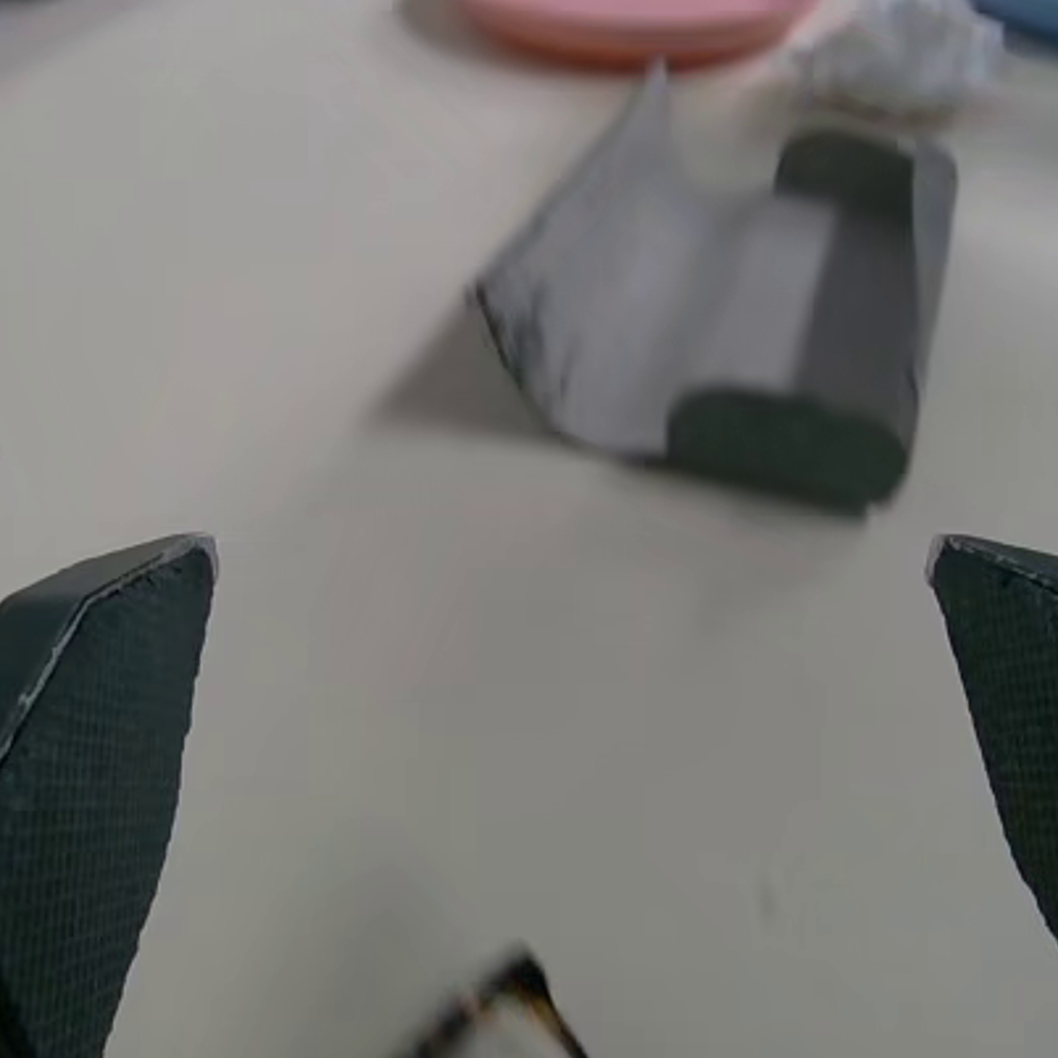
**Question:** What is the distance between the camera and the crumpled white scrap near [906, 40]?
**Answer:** The depth is 39.9 cm.

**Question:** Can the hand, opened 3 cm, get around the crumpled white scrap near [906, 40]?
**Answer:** No

